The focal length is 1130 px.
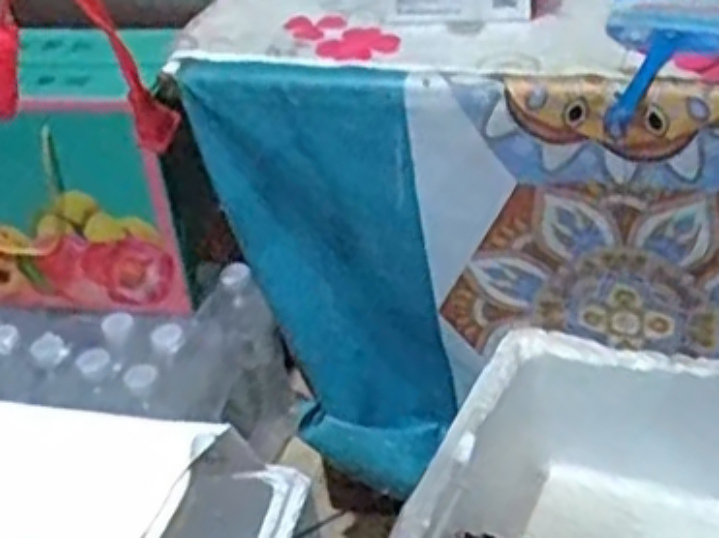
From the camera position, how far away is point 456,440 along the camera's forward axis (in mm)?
867

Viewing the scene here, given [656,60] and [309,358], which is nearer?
[656,60]

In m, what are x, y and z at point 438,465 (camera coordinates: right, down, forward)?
(0.060, 0.149, 0.856)

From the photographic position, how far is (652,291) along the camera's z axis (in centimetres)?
88.1

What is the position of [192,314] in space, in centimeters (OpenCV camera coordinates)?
(-16.0, 4.4, 111.3)

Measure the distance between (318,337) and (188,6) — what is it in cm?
37.7

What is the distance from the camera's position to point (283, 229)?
0.931 m

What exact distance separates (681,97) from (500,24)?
0.170 meters

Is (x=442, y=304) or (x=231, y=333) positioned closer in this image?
(x=442, y=304)

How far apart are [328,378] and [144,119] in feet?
1.389

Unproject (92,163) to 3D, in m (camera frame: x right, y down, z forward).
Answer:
(-0.240, -0.095, 1.042)

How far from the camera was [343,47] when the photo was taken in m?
0.884

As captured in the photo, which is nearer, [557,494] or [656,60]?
[656,60]

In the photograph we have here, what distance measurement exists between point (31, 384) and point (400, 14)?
1.696ft

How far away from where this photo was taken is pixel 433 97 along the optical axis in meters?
0.813

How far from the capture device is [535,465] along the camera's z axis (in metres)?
0.988

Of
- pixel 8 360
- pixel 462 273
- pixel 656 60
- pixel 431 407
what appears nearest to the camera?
pixel 656 60

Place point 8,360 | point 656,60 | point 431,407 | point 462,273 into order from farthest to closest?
point 8,360 > point 431,407 > point 462,273 > point 656,60

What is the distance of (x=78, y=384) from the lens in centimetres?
110.6

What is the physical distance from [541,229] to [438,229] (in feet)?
0.268

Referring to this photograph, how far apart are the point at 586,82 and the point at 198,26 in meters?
0.352

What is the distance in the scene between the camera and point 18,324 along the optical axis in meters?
1.147

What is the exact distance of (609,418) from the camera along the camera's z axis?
93.3 centimetres
